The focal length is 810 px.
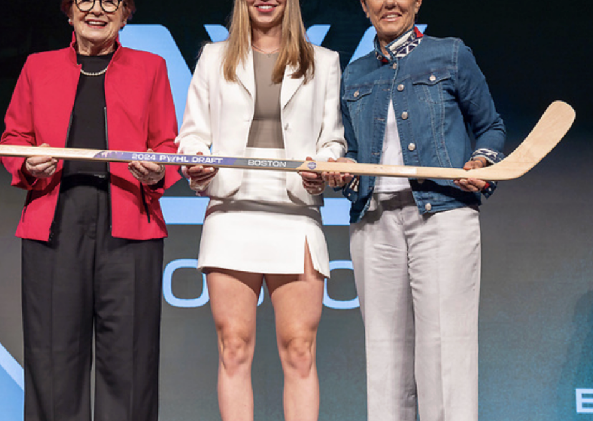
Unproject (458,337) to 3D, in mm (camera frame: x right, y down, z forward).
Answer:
(456, 358, 2297)

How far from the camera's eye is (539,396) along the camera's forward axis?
4.11 metres

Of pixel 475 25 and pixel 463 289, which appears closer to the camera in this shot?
pixel 463 289

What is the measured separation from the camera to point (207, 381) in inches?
162

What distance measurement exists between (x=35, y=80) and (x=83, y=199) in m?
0.42

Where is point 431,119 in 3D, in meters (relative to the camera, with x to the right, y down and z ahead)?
(0.39, -0.27, 2.41)

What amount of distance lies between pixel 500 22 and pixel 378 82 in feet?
6.89

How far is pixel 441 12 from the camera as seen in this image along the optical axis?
4355mm

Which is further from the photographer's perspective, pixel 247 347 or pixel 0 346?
pixel 0 346

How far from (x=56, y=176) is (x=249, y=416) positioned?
3.04 feet

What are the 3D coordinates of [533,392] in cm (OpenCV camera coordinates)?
(119, 92, 411)

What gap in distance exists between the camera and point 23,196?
4.27m

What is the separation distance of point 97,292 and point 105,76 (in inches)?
26.4

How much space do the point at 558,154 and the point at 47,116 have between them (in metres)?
2.79

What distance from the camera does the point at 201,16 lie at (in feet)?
14.2

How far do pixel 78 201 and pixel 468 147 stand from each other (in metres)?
1.21

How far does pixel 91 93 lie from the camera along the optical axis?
2489 mm

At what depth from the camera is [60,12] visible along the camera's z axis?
4.34 m

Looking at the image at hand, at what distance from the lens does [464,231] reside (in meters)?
2.34

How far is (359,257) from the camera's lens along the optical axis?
2.46 meters

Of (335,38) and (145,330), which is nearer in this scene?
(145,330)
